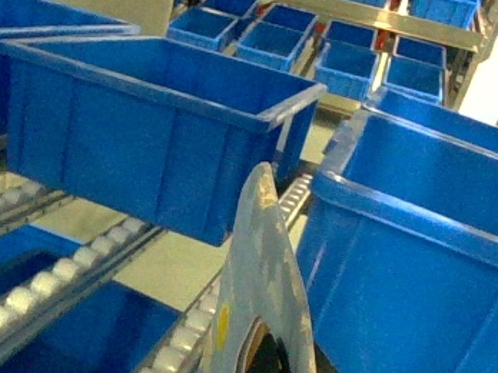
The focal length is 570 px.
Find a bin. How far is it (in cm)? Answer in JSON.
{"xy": [130, 125], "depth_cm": 67.5}
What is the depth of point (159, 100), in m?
0.648
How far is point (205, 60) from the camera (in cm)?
102.4
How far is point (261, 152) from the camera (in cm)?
66.3
